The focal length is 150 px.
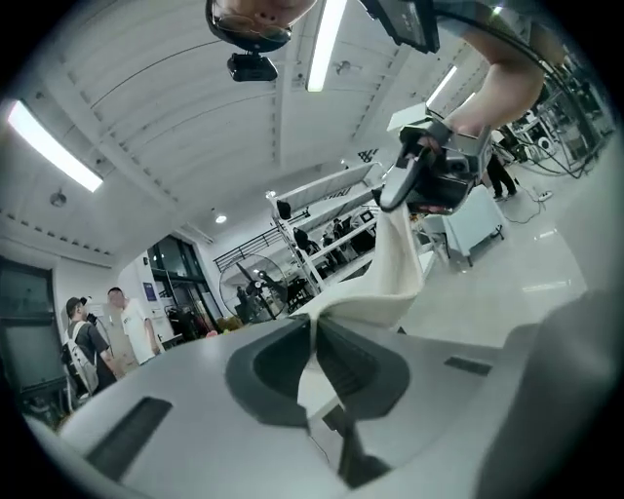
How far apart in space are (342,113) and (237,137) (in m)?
1.893

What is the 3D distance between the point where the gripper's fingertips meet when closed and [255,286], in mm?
1534

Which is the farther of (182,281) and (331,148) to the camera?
(182,281)

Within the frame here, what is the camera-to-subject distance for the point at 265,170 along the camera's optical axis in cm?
244.0

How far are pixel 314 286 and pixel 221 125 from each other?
251.2 cm

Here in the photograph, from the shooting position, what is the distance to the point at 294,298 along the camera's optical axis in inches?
121.62

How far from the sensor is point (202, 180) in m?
1.896

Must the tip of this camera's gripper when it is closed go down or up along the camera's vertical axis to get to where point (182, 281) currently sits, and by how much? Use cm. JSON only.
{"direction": "down", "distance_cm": 117.9}

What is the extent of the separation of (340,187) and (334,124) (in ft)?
4.131

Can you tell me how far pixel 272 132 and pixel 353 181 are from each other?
169.7cm

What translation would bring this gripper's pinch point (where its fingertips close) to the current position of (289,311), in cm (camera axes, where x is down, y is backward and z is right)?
(136.6, -288.7, -48.6)

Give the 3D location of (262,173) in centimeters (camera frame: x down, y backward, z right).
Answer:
(-129.7, -242.8, -87.3)

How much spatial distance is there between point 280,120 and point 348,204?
60.14 inches

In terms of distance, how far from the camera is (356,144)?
2998 millimetres

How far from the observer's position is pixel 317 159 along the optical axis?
108.76 inches

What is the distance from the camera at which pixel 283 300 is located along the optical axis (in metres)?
1.622

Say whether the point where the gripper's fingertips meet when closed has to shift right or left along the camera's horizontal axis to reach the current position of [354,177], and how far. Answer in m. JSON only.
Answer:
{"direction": "right", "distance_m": 0.779}

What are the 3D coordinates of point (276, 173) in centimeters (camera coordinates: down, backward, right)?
(-132.5, -251.4, -64.1)

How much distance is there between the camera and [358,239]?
3.118 metres

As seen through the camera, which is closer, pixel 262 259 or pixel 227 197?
pixel 262 259

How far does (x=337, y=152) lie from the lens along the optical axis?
290.9 centimetres

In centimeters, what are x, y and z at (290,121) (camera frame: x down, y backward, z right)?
(-189.8, -183.3, -32.2)

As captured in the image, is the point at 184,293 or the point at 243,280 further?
the point at 184,293

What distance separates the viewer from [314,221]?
2.030 m

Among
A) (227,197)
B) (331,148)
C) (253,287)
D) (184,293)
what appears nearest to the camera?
(253,287)

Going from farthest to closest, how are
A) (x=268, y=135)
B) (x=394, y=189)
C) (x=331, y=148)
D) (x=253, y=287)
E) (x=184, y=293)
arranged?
(x=184, y=293)
(x=331, y=148)
(x=268, y=135)
(x=253, y=287)
(x=394, y=189)

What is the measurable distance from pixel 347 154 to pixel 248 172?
2150 mm
